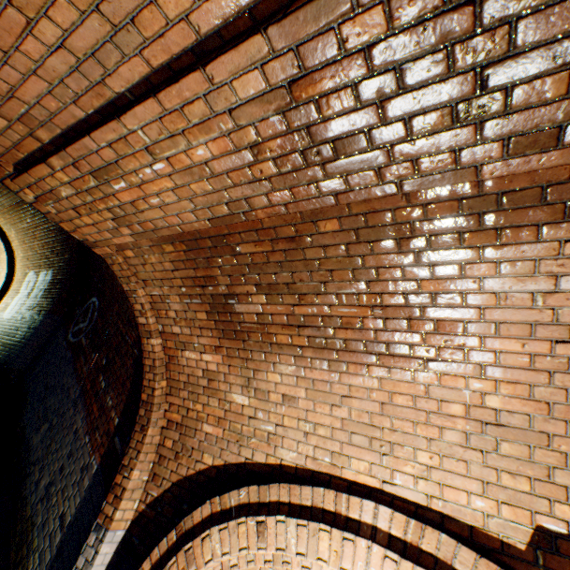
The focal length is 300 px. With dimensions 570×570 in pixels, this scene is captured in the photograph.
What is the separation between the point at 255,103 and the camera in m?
1.28

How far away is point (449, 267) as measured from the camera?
1679 mm

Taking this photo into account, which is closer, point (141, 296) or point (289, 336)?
point (289, 336)

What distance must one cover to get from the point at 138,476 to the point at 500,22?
4.28 meters

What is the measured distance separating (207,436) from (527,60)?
137 inches

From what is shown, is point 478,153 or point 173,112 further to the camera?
point 173,112

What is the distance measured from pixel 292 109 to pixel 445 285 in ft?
4.14

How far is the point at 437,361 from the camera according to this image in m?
1.93

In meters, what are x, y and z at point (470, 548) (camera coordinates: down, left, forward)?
(1.55, -1.09, 1.75)

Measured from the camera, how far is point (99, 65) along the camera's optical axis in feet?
4.66

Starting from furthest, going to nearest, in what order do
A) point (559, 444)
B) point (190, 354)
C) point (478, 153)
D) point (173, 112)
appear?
point (190, 354) → point (559, 444) → point (173, 112) → point (478, 153)

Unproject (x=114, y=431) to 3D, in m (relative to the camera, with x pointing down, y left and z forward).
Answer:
(1.98, 2.29, 3.98)

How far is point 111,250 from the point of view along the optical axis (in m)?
3.03

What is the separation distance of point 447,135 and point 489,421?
1.68 m

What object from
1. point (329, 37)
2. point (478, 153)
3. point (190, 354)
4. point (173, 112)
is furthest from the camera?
point (190, 354)

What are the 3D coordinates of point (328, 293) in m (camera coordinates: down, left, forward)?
(0.06, -0.31, 2.16)

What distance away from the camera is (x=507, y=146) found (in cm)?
113

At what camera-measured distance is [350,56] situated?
1.04 m

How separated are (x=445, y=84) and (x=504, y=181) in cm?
57

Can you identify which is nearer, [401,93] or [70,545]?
[401,93]

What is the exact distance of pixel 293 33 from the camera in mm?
1033

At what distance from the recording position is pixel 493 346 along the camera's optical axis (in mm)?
1739

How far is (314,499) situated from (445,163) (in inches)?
94.0
